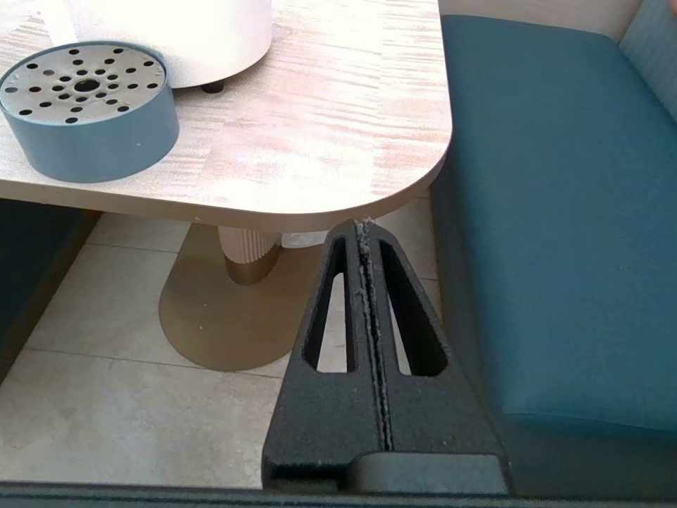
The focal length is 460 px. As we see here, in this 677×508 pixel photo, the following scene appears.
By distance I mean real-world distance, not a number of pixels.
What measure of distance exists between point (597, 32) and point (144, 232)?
1.390 m

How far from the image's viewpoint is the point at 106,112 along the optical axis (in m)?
0.307

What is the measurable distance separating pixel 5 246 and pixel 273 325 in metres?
0.589

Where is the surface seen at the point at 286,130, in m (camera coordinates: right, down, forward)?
(-0.045, -0.106, 0.389)

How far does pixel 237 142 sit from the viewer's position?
0.374 meters

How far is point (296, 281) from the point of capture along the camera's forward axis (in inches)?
46.71

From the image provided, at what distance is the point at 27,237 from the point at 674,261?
4.008 ft

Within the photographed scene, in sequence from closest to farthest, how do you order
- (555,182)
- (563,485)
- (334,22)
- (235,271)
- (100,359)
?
(334,22), (563,485), (555,182), (100,359), (235,271)

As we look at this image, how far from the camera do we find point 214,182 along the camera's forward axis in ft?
1.115

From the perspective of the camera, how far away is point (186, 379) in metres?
0.993

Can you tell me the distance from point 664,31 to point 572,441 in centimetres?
104.7

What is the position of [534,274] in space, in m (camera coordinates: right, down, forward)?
(0.299, 0.031, 0.709)

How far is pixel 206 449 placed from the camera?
36.09 inches

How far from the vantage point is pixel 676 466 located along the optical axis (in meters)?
0.644

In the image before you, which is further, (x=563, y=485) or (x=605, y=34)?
(x=605, y=34)

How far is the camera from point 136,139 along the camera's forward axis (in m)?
0.324

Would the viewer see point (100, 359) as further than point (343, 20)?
Yes

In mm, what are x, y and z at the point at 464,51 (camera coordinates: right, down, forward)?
(320, -516, 1171)

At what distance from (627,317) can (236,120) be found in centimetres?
61.2

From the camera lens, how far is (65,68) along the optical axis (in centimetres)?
34.2

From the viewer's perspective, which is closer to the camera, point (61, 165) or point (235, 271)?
point (61, 165)

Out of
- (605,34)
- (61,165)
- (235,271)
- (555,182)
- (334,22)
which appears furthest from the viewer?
(605,34)

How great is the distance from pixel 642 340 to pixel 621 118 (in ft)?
1.918
